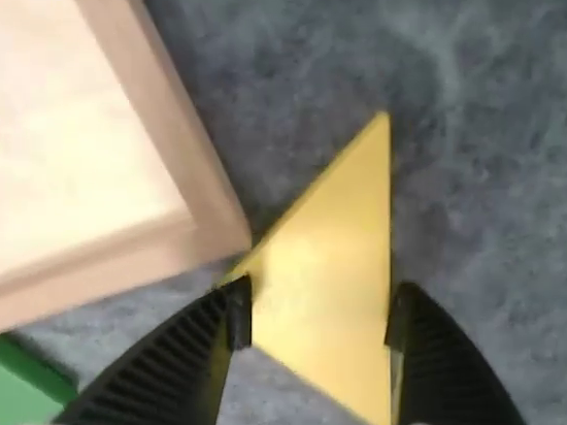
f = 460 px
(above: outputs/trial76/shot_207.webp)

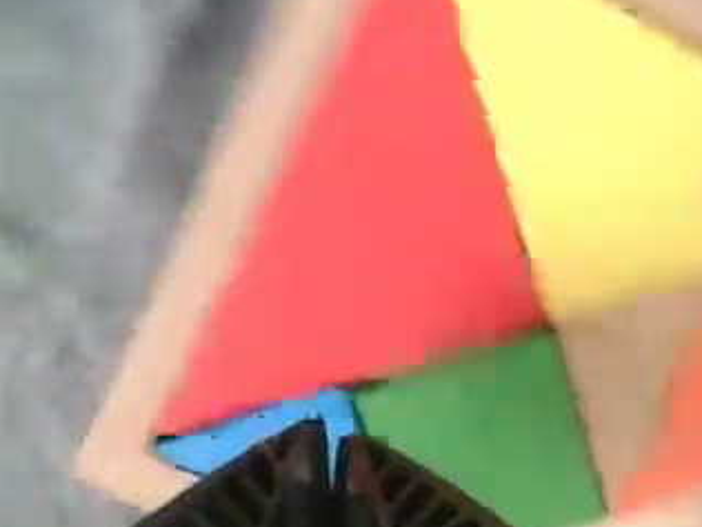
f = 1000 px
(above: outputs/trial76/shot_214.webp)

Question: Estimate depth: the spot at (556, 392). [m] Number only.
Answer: 0.167

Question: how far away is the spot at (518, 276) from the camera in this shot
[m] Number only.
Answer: 0.165

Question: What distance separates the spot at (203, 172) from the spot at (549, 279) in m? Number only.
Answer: 0.061

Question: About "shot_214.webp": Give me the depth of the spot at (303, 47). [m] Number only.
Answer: 0.160

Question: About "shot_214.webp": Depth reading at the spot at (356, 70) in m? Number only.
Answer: 0.160

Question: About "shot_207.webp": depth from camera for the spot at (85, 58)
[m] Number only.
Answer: 0.097

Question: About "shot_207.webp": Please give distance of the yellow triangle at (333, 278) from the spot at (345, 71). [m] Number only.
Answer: 0.050

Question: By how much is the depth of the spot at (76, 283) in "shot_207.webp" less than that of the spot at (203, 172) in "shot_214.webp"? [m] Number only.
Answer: 0.055

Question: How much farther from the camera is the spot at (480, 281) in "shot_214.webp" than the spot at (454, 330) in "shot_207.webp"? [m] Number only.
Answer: 0.062

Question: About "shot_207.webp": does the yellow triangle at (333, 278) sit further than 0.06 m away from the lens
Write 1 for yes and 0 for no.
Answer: 1

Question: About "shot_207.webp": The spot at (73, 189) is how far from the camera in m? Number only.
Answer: 0.112

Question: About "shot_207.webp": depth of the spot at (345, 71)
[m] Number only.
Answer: 0.099

